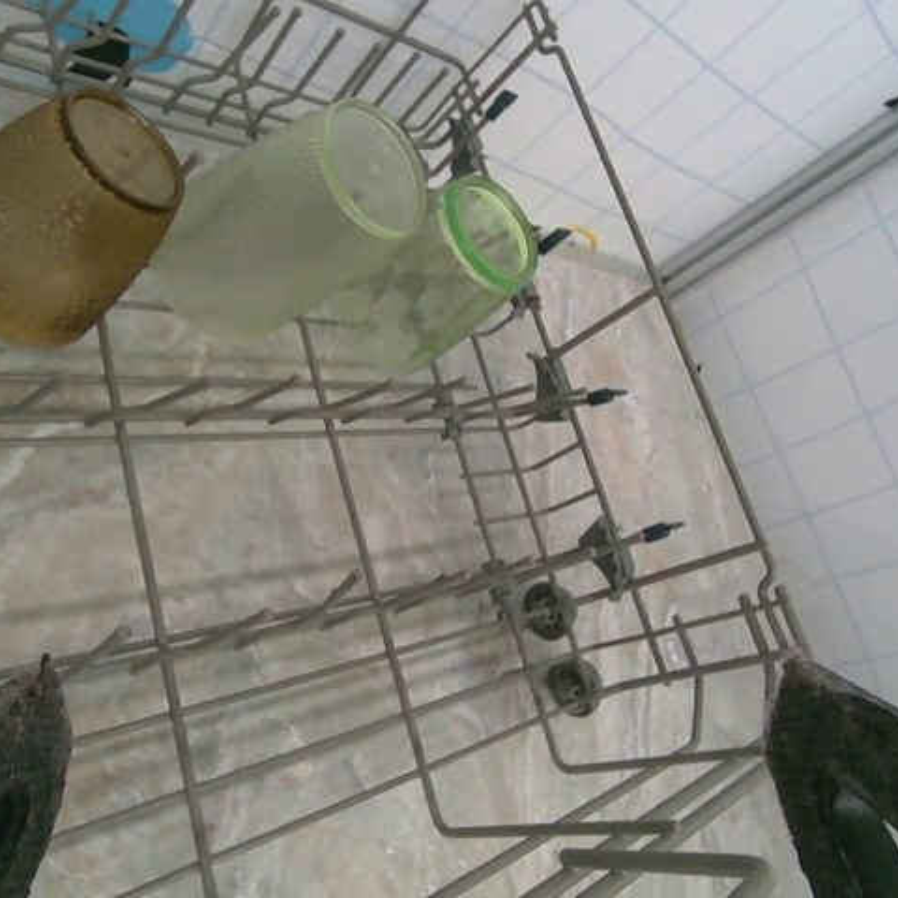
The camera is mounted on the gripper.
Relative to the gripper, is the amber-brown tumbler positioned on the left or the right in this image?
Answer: left
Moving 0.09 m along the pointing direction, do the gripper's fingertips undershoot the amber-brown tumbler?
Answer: yes
